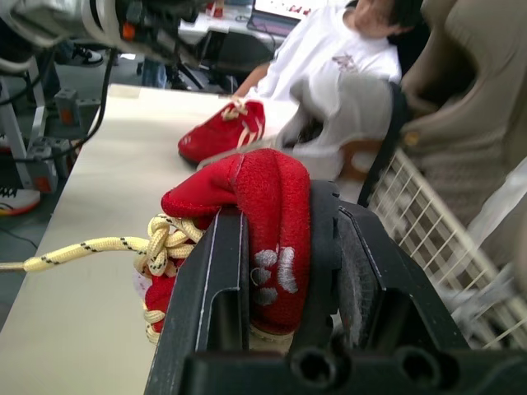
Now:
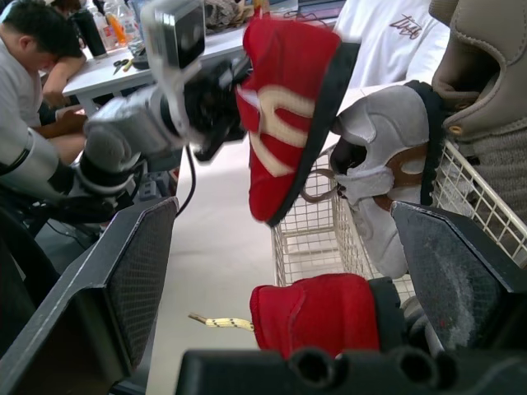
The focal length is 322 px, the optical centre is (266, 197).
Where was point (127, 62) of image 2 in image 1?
out of view
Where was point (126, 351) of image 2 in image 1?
on the gripper
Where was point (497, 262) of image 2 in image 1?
on the gripper
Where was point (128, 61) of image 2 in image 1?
out of view
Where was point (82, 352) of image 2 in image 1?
on the gripper
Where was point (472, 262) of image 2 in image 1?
on the gripper
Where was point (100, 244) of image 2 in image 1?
on the gripper
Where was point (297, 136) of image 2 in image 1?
moved
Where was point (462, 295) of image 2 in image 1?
on the gripper
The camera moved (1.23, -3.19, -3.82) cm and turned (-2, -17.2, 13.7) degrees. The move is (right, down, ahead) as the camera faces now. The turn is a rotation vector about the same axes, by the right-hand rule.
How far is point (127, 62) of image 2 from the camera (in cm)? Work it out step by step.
Same point in image 1: out of view, so can't triangulate
Depth by eye ≈ 105.6 cm
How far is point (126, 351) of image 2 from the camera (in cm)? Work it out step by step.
Same point in image 1: it moves with the camera, so can't triangulate
Depth by eye ≈ 6.6 cm
